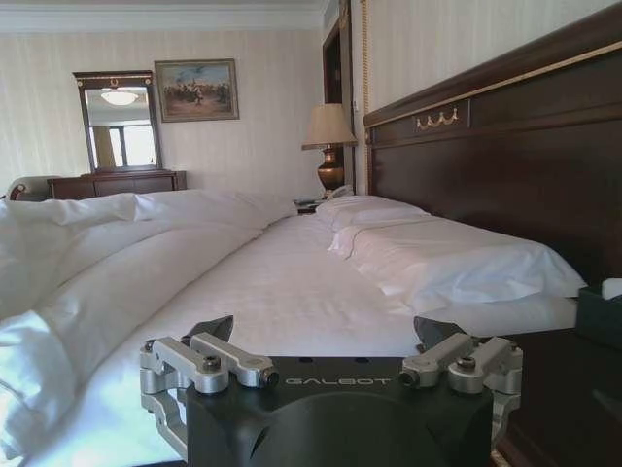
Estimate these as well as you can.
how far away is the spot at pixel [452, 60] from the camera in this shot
1.47 metres
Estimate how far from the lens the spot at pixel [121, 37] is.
3.69 metres
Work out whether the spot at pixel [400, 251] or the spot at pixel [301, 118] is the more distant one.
the spot at pixel [301, 118]
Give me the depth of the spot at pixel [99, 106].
3.76 metres
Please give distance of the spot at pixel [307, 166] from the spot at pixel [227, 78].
1.22 metres
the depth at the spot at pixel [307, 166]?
4.16 metres
